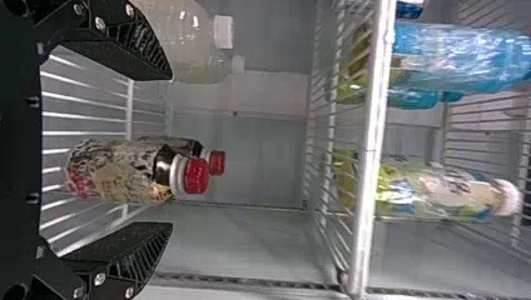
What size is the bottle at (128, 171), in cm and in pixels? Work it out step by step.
Actual size ≈ 13.3 cm
Opposite edges: (66, 169), (206, 174)
Size in the image = √((206 − 66)² + (174 − 169)²) = 140 px
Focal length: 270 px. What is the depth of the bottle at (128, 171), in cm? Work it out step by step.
Depth = focal length × actual size ÷ size in the image = 270 × 13.3 ÷ 140 = 25.6 cm
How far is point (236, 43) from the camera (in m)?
0.550
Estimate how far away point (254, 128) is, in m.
0.558
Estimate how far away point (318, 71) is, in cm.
50.8
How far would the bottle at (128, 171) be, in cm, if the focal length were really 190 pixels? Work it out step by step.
Depth = focal length × actual size ÷ size in the image = 190 × 13.3 ÷ 140 = 18.1 cm
